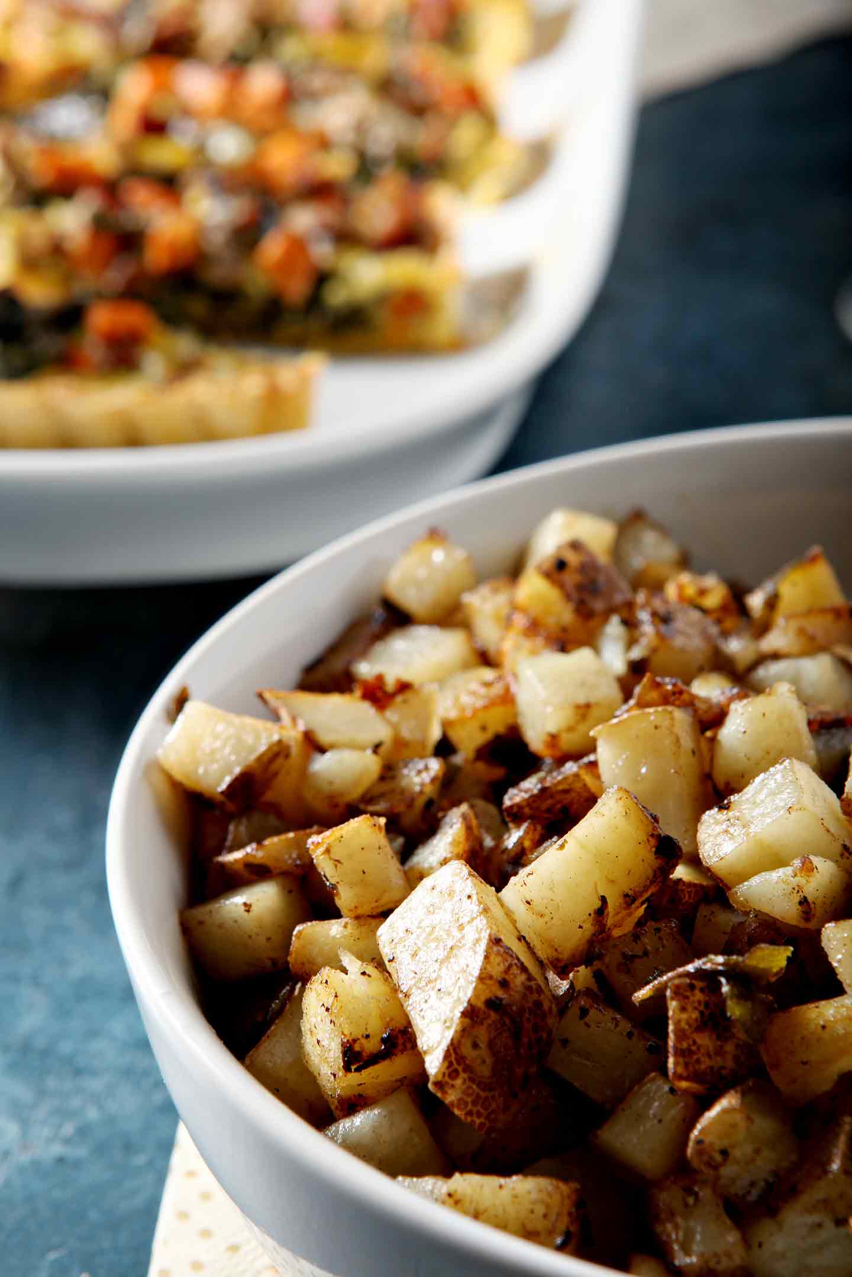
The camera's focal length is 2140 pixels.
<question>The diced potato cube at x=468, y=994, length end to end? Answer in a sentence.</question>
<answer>Lengthwise, the diced potato cube at x=468, y=994 comes in at around 3.0 cm.</answer>
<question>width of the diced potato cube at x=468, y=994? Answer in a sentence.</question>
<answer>A gripper closing on the diced potato cube at x=468, y=994 needs an opening of about 1.7 cm.</answer>
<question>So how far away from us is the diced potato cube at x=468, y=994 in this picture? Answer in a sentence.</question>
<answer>The diced potato cube at x=468, y=994 is at a depth of 25.2 cm.</answer>
